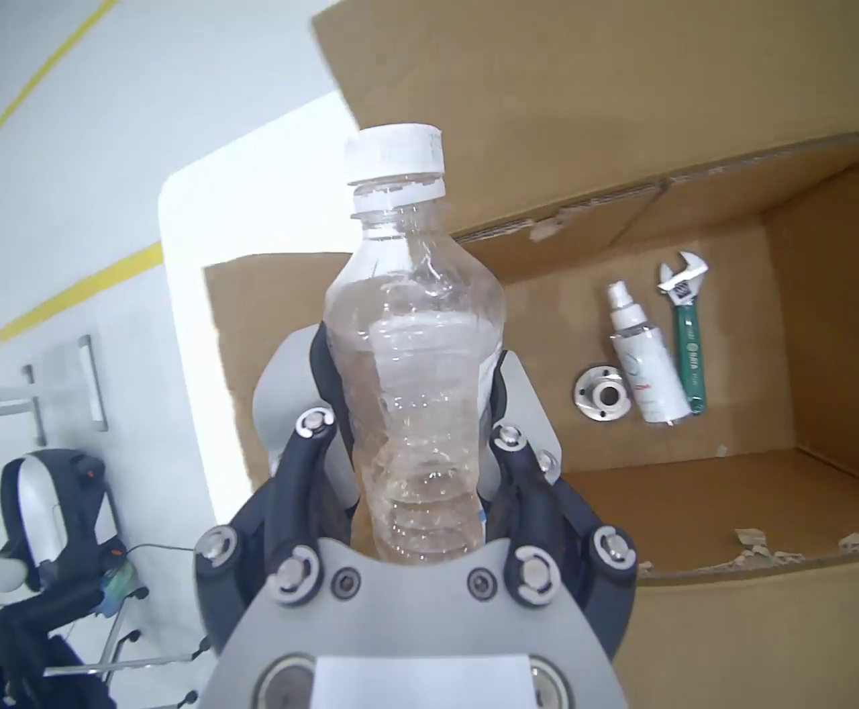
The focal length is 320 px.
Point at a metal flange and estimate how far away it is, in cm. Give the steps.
Location: (601, 399)
Edges: (589, 367), (610, 421)
Size in the image = √((610 - 589)² + (421 - 367)²) = 58 px
Real size ≈ 5.6 cm
Depth = focal length × real size / size in the image = 320 × 5.6 / 58 = 30.9 cm
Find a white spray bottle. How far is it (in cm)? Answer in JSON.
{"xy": [645, 363], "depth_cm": 28.5}
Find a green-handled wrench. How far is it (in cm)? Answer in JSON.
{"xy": [686, 335], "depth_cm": 29.0}
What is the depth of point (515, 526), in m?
0.070
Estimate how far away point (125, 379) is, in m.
1.422
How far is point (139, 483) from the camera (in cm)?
144.0
